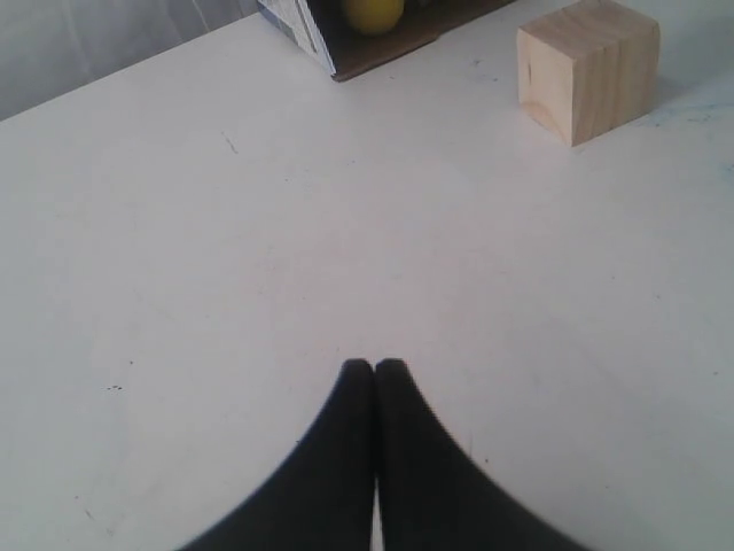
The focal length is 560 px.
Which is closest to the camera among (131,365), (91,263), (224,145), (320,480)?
(320,480)

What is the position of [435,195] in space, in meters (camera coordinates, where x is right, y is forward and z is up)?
(0.045, 0.360, 0.035)

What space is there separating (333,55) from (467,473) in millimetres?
447

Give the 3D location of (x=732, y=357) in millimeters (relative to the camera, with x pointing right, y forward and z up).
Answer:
(155, 242, -46)

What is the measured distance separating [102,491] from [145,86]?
17.22 inches

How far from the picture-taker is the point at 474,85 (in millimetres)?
442

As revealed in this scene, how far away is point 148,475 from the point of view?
0.267m

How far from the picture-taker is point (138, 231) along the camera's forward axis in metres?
0.410

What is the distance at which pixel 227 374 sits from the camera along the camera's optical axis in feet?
0.975

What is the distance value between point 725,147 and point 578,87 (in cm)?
9.1

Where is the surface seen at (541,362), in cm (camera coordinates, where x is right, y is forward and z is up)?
(8.1, 26.0, -5.1)

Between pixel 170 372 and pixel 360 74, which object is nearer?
pixel 170 372

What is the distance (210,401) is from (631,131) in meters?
0.299

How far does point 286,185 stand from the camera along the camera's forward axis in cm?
40.7

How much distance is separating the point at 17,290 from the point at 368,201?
0.250 metres

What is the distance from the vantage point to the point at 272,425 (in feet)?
0.886

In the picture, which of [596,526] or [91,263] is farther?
[91,263]

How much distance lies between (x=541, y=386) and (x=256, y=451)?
133mm

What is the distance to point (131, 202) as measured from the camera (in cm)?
44.0

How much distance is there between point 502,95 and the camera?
42.2 centimetres

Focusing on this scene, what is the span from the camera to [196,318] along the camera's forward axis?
332 millimetres

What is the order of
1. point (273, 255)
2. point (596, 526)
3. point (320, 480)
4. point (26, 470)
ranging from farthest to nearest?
point (273, 255) > point (26, 470) > point (596, 526) > point (320, 480)

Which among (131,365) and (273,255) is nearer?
(131,365)
